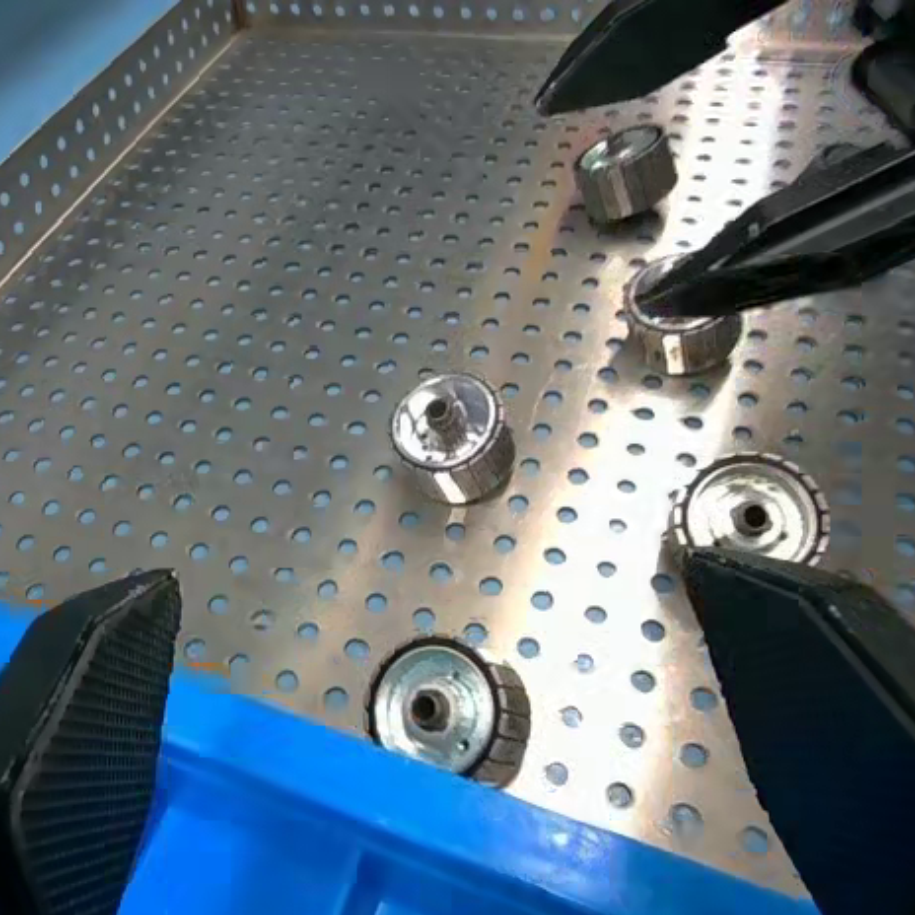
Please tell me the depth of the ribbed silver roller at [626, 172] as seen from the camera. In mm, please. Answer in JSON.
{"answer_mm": 353}
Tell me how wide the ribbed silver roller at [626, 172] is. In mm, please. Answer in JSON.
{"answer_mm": 43}
